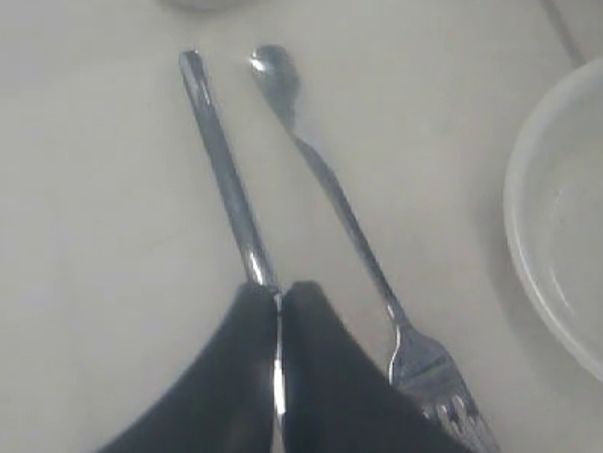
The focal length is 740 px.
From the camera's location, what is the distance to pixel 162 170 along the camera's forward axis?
312mm

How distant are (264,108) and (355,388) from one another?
0.246 metres

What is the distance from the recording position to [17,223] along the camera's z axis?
0.306 m

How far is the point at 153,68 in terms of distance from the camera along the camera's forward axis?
328 millimetres

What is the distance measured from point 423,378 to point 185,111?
147mm

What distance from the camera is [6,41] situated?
1.094ft

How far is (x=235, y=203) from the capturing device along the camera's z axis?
301mm

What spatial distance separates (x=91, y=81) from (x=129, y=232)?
0.075 m

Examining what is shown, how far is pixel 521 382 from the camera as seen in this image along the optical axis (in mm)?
283

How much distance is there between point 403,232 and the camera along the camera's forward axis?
30.2cm

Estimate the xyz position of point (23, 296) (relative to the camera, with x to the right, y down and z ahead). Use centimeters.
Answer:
(-10.9, 2.7, 29.6)

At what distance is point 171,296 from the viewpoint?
29.5 cm

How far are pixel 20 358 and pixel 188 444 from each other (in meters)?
0.239

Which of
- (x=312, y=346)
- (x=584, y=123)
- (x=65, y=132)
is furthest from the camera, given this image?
(x=65, y=132)

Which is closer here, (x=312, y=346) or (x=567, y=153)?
(x=312, y=346)

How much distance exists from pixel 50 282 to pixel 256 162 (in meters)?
0.095

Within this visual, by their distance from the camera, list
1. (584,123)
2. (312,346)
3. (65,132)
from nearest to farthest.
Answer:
(312,346) < (584,123) < (65,132)

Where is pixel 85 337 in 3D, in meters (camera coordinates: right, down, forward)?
(-0.083, 0.042, 0.291)

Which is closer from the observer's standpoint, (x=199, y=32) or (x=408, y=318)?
(x=408, y=318)

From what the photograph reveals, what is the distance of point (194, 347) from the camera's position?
11.34 inches

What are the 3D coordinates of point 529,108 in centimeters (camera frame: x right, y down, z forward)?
(9.8, -5.1, 32.0)

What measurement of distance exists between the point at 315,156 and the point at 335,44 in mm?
57
